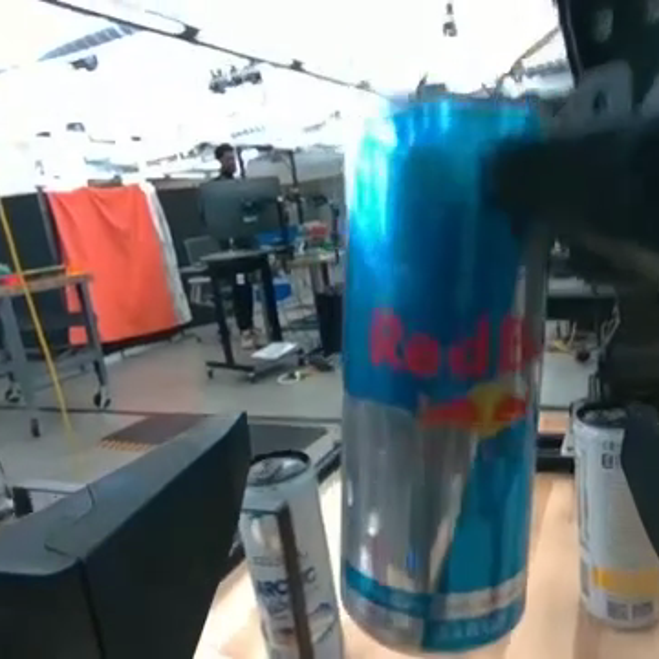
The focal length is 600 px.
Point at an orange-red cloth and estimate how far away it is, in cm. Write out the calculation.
Location: (108, 235)
Edges: (95, 188), (133, 336)
Size in the image = √((133 - 95)² + (336 - 188)²) = 153 px
Real size ≈ 130.3 cm
Distance = focal length · real size / size in the image = 600 · 130.3 / 153 = 511.0 cm
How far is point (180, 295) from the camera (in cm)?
565.3
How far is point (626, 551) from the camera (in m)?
0.408
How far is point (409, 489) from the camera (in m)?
0.152
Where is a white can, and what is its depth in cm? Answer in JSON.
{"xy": [621, 575], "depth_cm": 41.3}
